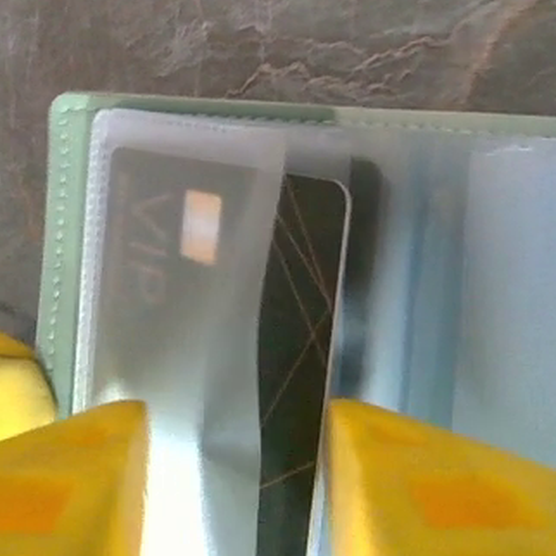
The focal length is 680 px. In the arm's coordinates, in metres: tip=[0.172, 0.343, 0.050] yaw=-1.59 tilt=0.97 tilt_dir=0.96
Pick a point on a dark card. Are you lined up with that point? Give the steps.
Dark card: pixel (301, 290)
Spot straight below the gripper: (304, 414)
Offset right in the image ≈ -0.001 m
Offset up in the image ≈ 0.018 m
Image right, in the arm's axes = (cos(yaw), sin(yaw)) = (cos(-1.59), sin(-1.59)) = (-0.019, -1.000)
Image up, in the arm's axes = (-sin(yaw), cos(yaw)) = (1.000, -0.019)
Move = offset right × image right + offset up × image up = -0.001 × (-0.019, -1.000) + 0.018 × (1.000, -0.019) = (0.018, 0.001) m
New position = tip + move = (0.172, 0.343) + (0.018, 0.001) = (0.190, 0.344) m
Length of the move = √(0.018² + 0.001²) = 0.018 m
Lined up (within 0.02 m)? 0.018 < 0.02, so yes
